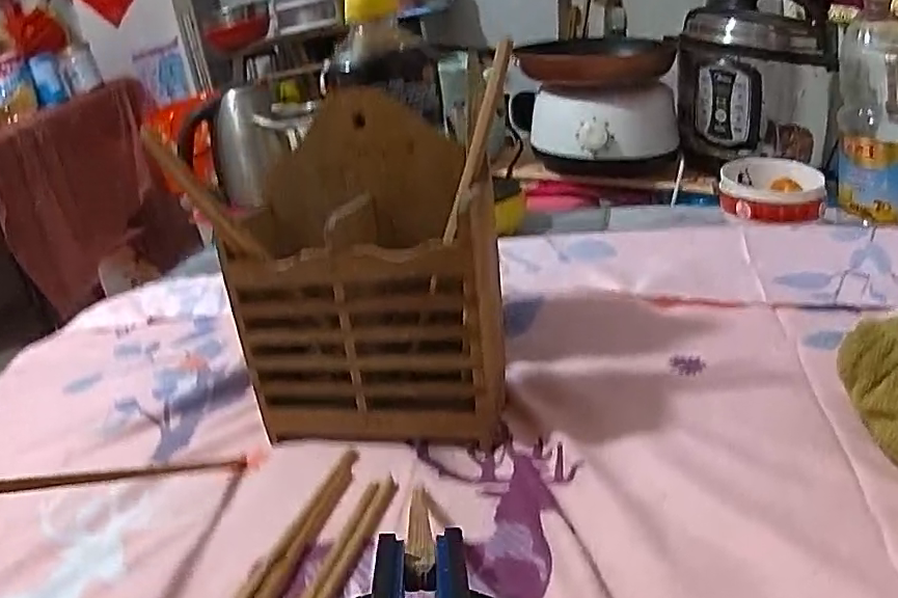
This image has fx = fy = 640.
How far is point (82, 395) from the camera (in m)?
0.494
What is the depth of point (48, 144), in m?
1.562
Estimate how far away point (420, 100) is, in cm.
36.1
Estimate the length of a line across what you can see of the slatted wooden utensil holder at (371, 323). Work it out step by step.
True size ≈ 20.3 cm
Opposite edges: (348, 91), (371, 440)
Apparent size = √((371 - 348)² + (440 - 91)²) = 350 px
